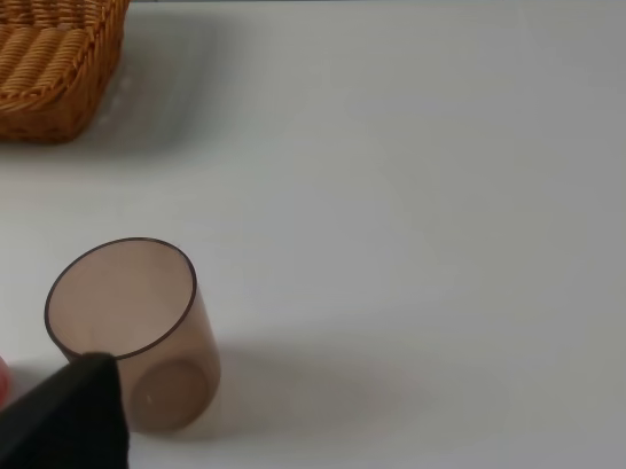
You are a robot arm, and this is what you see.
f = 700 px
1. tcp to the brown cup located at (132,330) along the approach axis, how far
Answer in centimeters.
23.4
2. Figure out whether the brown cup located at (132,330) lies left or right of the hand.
left
